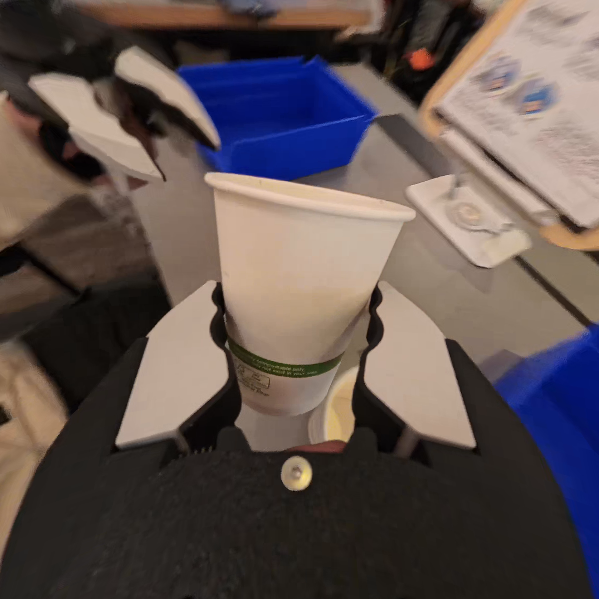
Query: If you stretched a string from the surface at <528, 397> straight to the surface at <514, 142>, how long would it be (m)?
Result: 0.352 m
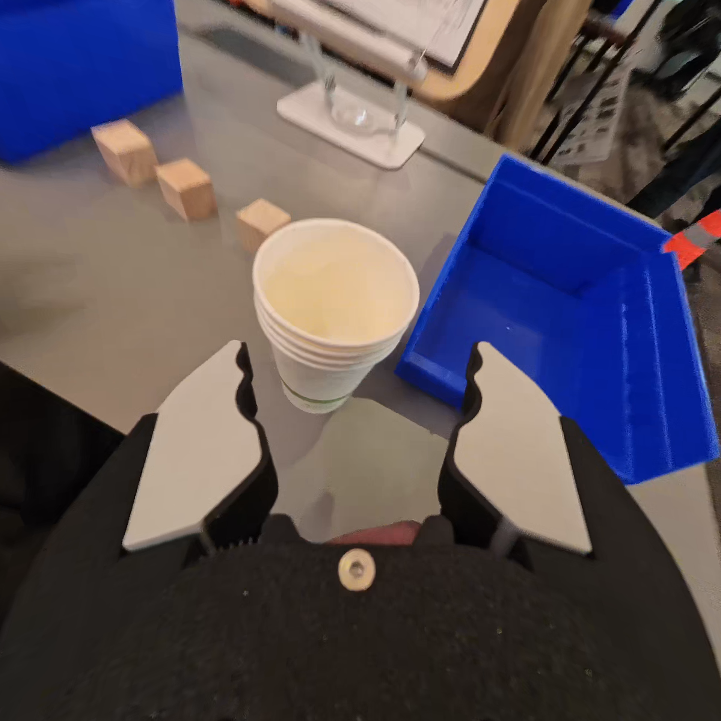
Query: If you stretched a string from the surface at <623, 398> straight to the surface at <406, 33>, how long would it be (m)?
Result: 0.458 m
